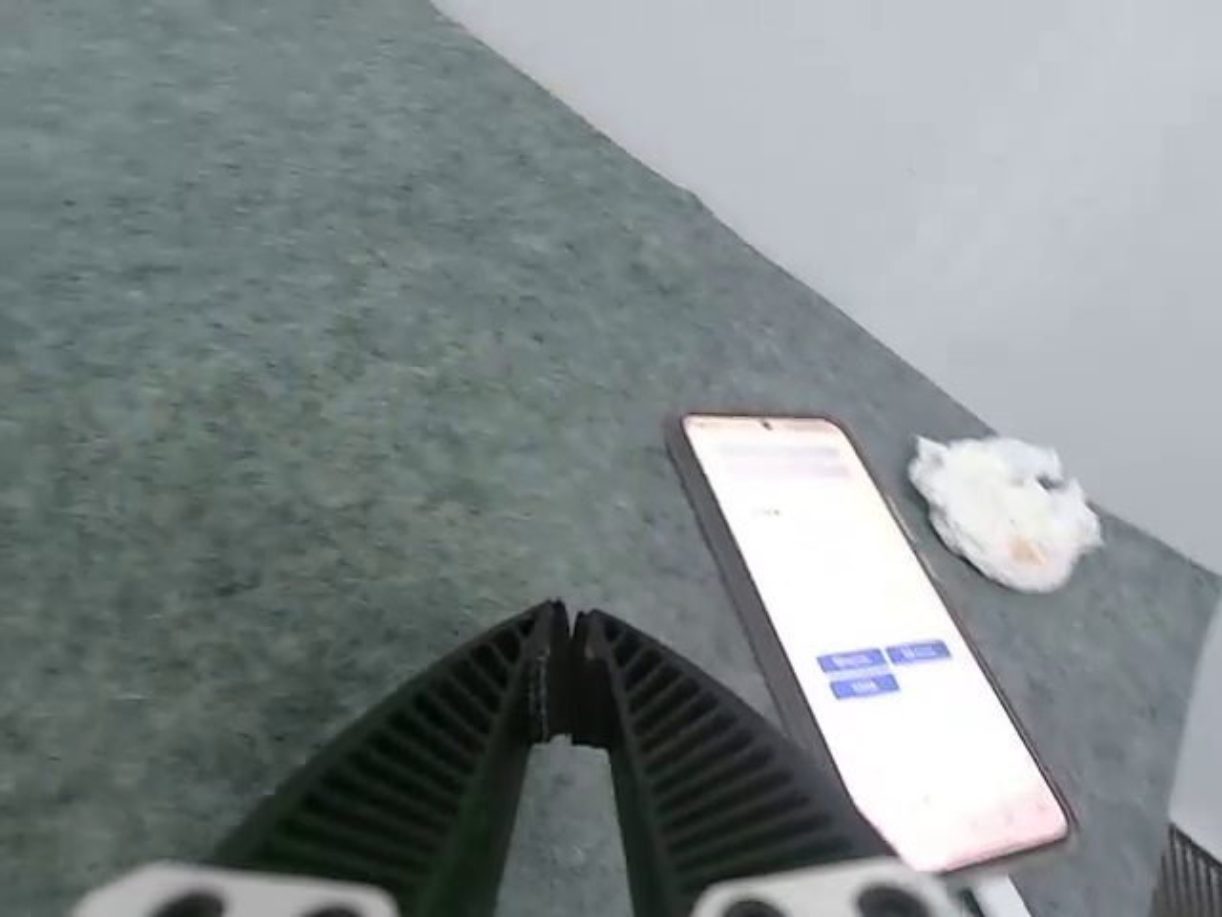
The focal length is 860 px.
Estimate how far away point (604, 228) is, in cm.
36.4
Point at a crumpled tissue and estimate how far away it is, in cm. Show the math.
Location: (1001, 505)
Endpoints: (957, 439), (1063, 584)
Apparent size = sqrt((1063 - 957)^2 + (584 - 439)^2) = 180 px
Real size ≈ 6.6 cm
Distance from the camera = focal length * real size / apparent size = 860 * 6.6 / 180 = 31.5 cm
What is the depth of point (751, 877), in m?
0.080
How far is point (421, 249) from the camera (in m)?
0.309
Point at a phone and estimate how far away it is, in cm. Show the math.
Location: (858, 633)
Endpoints: (719, 412), (987, 868)
Apparent size = sqrt((987 - 719)^2 + (868 - 412)^2) = 529 px
Real size ≈ 15.8 cm
Distance from the camera = focal length * real size / apparent size = 860 * 15.8 / 529 = 25.7 cm
